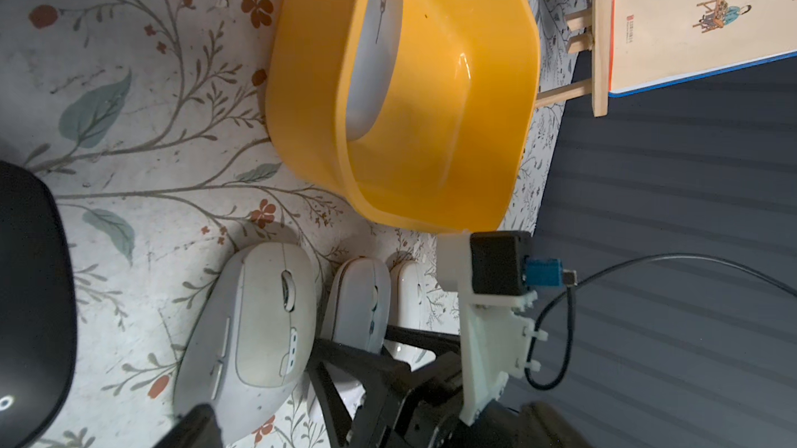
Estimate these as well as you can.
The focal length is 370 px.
Is the end effector positioned to the left of the shallow yellow plastic storage box seen at <427, 174>? Return a boolean.
True
Advancing 40 centimeters: do the gripper fingertips stop short of the shallow yellow plastic storage box seen at <427, 174>? Return a boolean.
False
